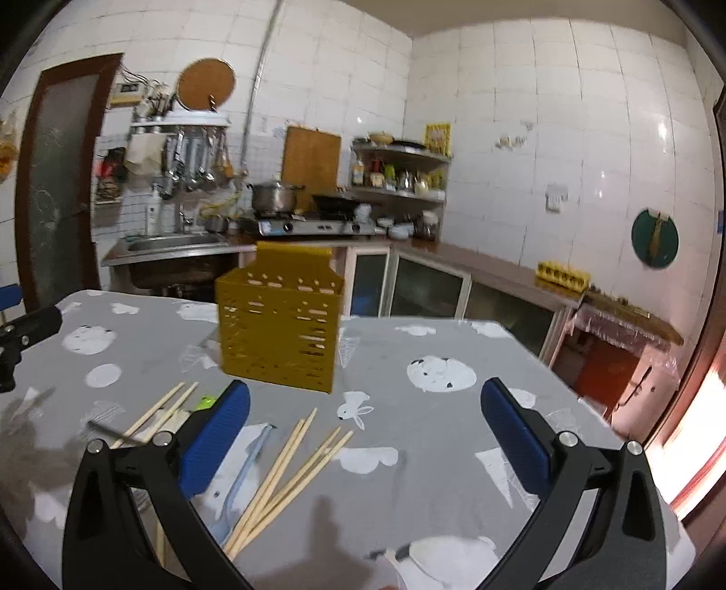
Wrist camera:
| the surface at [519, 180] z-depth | 5 feet. |
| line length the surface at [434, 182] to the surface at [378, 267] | 3 feet. |
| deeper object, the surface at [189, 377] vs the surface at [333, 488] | The surface at [189, 377]. |
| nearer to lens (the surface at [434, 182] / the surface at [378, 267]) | The surface at [378, 267]. |
